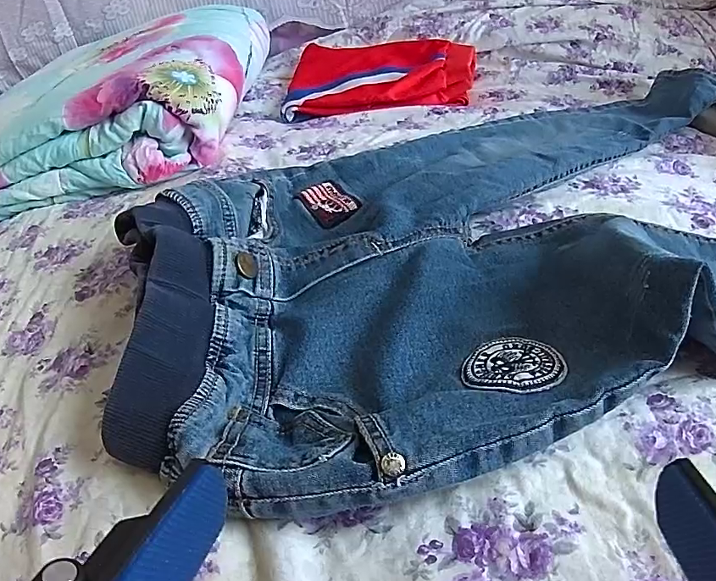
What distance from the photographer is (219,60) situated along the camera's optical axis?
533 millimetres

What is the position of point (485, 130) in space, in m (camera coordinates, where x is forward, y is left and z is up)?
(0.482, -0.121, 0.158)

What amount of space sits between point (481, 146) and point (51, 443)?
1.326ft

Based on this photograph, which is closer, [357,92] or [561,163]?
[561,163]

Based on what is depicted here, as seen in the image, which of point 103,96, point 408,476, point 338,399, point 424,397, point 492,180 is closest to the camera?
point 408,476

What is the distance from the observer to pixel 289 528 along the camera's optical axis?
19.7cm

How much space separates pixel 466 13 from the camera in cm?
69.6

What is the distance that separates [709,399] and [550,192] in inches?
8.80

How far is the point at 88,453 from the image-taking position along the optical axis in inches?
8.99

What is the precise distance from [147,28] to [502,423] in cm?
74.1

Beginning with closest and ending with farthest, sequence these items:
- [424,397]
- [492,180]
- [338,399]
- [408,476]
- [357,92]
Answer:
[408,476] → [424,397] → [338,399] → [492,180] → [357,92]

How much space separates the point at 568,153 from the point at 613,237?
190 mm

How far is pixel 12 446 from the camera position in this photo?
0.783 feet

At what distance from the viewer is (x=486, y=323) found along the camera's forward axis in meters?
0.272

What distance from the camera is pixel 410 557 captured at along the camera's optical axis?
183 millimetres

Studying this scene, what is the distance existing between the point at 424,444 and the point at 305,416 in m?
0.068

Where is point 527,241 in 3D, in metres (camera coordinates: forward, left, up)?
(0.333, -0.112, 0.033)

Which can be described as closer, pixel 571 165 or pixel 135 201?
pixel 571 165

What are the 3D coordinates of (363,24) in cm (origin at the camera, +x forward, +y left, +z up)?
(76.1, 0.3, 42.7)

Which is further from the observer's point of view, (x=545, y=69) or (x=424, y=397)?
(x=545, y=69)

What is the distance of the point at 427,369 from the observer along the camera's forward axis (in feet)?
0.817

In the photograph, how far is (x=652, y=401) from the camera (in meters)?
0.219

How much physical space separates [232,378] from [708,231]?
1.141 ft
